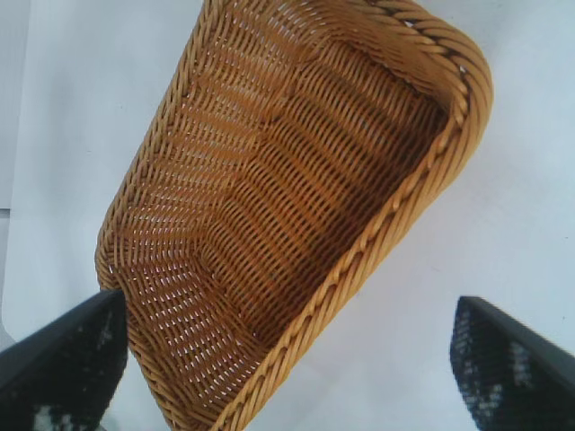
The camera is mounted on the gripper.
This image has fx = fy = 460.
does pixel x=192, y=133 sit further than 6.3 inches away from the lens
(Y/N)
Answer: Y
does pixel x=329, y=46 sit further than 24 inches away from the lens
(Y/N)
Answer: N
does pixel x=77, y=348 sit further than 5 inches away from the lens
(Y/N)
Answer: N
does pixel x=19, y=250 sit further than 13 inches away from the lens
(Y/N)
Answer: Y
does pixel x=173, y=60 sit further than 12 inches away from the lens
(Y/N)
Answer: Y
